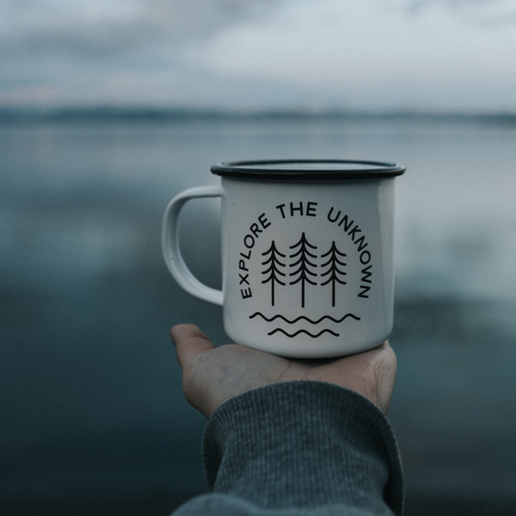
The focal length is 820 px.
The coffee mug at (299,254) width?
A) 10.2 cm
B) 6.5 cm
A) 10.2 cm
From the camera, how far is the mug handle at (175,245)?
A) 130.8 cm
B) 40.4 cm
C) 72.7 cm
B) 40.4 cm
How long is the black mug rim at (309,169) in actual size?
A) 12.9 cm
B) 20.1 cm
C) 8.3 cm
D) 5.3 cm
C) 8.3 cm
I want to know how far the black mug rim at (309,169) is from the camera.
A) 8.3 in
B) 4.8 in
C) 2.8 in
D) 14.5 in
D) 14.5 in
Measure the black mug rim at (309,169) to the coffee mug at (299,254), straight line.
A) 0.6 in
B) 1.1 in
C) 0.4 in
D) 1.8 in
D) 1.8 in
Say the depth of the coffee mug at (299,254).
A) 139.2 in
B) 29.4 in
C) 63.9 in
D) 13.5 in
D) 13.5 in
